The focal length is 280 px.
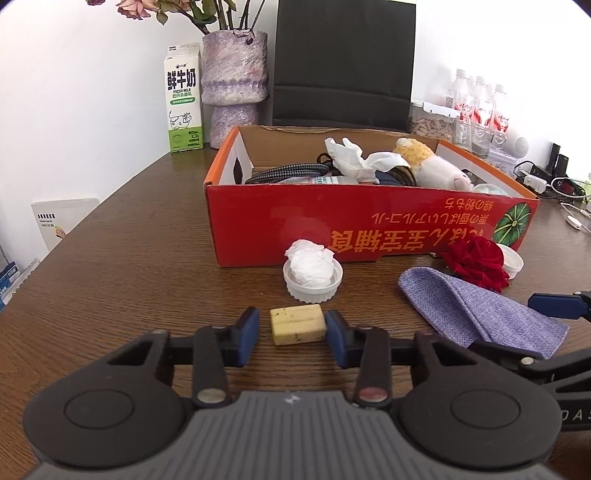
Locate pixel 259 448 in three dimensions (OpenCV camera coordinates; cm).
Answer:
(-0.6, 3.8, 4.2)

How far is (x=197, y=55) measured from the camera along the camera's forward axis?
16.53 inches

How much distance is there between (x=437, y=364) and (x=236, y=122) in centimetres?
51.6

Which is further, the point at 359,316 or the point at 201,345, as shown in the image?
the point at 359,316

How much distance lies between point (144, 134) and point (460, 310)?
741 millimetres

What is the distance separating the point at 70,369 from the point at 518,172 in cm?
88.6

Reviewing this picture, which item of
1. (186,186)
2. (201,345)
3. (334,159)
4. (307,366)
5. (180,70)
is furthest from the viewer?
(180,70)

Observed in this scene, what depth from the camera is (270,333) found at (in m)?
0.165

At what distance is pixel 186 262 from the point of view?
0.727 feet

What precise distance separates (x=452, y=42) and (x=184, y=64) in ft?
1.953

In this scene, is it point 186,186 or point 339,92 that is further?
point 339,92

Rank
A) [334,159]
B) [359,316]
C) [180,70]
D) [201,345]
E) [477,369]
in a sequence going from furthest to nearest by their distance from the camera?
[180,70] > [334,159] > [359,316] > [201,345] > [477,369]

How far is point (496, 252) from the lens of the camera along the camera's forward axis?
0.600 ft

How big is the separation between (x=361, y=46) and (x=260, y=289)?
45.5 cm

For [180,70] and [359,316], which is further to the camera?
[180,70]

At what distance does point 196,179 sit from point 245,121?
184 millimetres

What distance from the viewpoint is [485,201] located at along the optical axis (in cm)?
19.7

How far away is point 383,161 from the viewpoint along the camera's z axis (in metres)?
0.237

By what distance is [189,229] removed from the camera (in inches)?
10.47

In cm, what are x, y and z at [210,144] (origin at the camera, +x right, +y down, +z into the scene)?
(-17.1, -21.3, 52.9)

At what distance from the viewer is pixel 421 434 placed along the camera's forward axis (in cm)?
4.2

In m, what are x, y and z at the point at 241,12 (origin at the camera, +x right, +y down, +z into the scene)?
(-0.095, -0.434, 0.365)

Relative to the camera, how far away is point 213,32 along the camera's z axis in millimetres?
368
